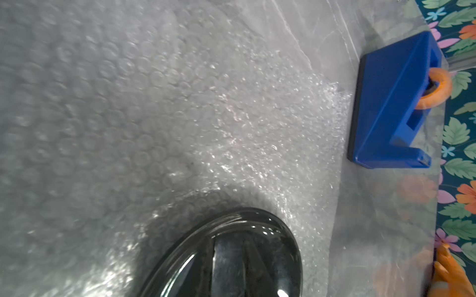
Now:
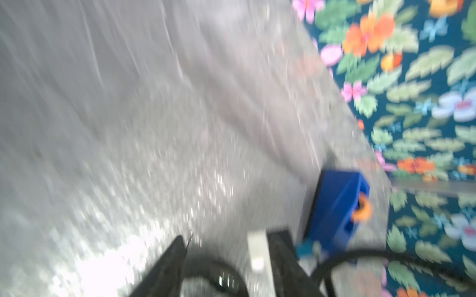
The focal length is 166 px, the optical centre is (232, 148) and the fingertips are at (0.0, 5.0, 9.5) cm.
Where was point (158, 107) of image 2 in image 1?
out of view
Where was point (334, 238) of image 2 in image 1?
[395, 136]
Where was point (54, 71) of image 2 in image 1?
out of view
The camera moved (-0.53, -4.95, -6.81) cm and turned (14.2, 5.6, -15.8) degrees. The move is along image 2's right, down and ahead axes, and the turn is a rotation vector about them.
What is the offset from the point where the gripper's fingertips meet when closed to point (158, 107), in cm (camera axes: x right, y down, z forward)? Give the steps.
Match in image 1: out of view, so can't triangulate
Estimated depth ≈ 17.0 cm
Right of the camera ≈ -7.6 cm
Down from the camera ≈ -4.0 cm
Offset = (right, down, depth) - fingertips = (-7.6, -4.0, 17.0) - (0.0, 5.0, 9.5) = (-7.6, -9.0, 7.5) cm
If I closed now, would that point be between the fingertips? no
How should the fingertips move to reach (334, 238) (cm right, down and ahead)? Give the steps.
Match in image 1: (395, 136)
Lens distortion: small
With the camera's turn undone = (395, 136) rotated by (-14.2, -5.6, 15.8) degrees = (364, 218)
Shift in x = 364 - 334 = 30 px
Pixels from centre = 364 - 232 = 132 px
Depth = (focal length × move right - pixels from centre × move ahead) / shift = (166 × (-0.53) - 132 × (-6.81)) / 30 = (-87.98 - (-898.92)) / 30 = 810.94 / 30 = 27.0 cm
Right of the camera ≈ 16.6 cm
Down from the camera ≈ 13.7 cm
Offset = (right, down, depth) - fingertips = (16.6, 13.7, 27.0) - (0.0, 5.0, 9.5) = (16.6, 8.7, 17.5) cm
If I closed now, would that point be between the fingertips? no
